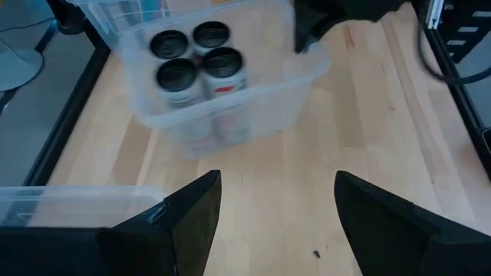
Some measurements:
### How wide does the black-topped can near (171, 47) measure?
[a] 8 cm
[b] 3 cm
[c] 5 cm
c

### Estimate the camera's range to the silver can near (224, 64).
[a] 49 cm
[b] 31 cm
b

